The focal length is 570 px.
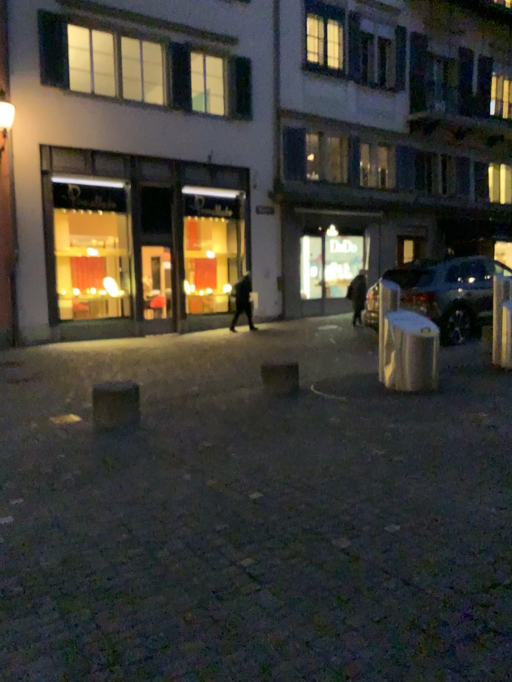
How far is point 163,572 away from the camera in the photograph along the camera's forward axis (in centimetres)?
271

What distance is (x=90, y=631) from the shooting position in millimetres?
2264

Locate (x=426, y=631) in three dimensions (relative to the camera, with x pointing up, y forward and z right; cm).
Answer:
(-114, 218, 65)

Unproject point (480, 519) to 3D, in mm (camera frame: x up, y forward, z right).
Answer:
(-1008, 3094, 1219)

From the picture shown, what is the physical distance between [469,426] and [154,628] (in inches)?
139

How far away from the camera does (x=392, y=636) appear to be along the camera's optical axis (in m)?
2.16

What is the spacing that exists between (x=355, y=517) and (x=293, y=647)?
1.22 m

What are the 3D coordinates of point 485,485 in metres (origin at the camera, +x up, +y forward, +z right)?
(-0.95, 3.58, 1.45)

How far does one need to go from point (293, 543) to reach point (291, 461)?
139 centimetres

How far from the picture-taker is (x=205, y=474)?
4148 mm

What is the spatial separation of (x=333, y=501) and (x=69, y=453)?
2410 mm

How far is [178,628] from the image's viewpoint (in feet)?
7.40

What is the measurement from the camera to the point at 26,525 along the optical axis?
3.34m

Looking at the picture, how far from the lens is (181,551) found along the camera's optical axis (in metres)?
2.92

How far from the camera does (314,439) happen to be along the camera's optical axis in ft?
16.0

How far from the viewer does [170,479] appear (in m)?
4.07
